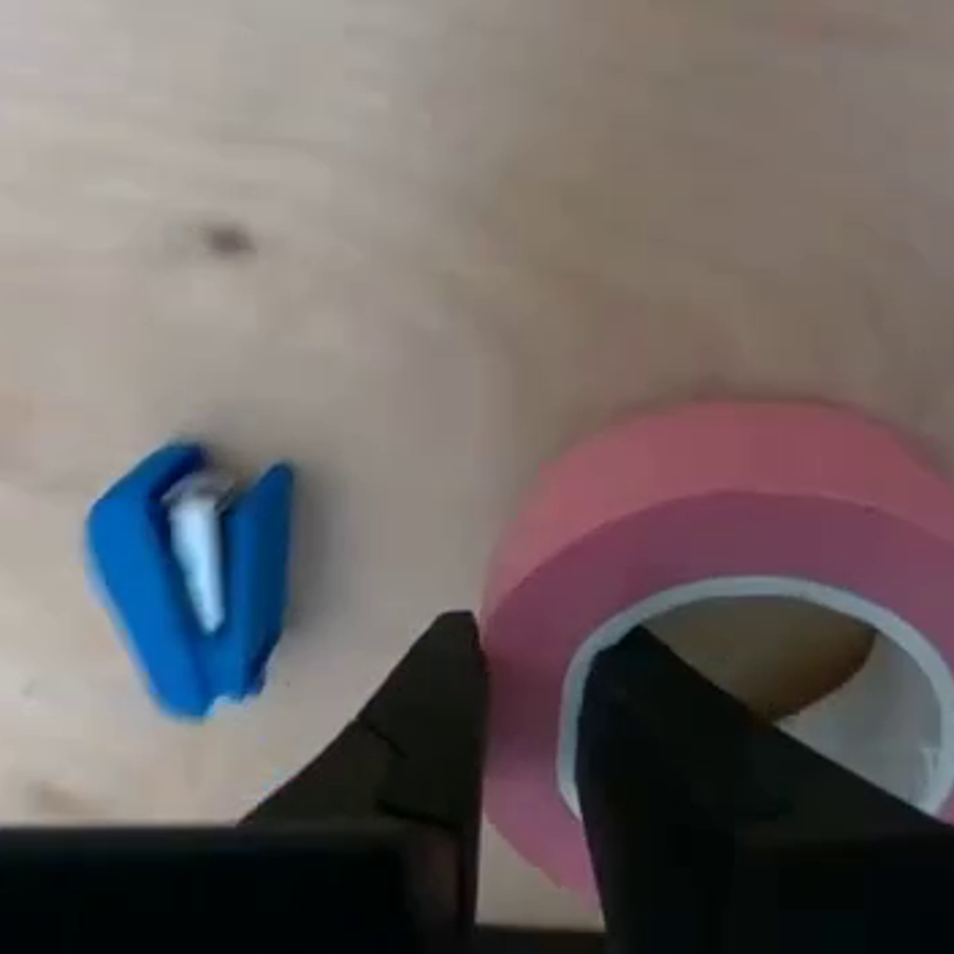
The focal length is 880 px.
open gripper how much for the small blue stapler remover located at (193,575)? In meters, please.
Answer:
Best guess: 0.027 meters.
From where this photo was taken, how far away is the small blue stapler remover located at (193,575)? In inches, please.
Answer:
The camera is 4.8 inches from the small blue stapler remover located at (193,575).
